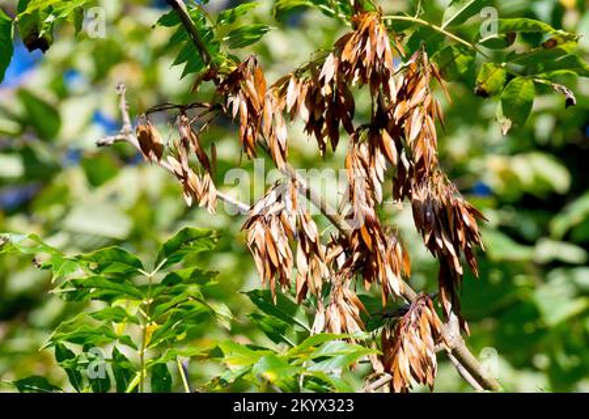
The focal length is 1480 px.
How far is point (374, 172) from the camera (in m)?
1.231
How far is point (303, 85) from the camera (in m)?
1.255
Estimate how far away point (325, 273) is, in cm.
124.1
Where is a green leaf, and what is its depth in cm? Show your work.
Pixel: (88, 335)
Edges: (54, 333), (136, 346)
Size in the image = sqrt((136 - 54)^2 + (346 - 333)^2) = 83 px
Physical size ≈ 7.5 cm
Distance from the camera = focal length * physical size / size in the image = 1480 * 7.5 / 83 = 133.7 cm
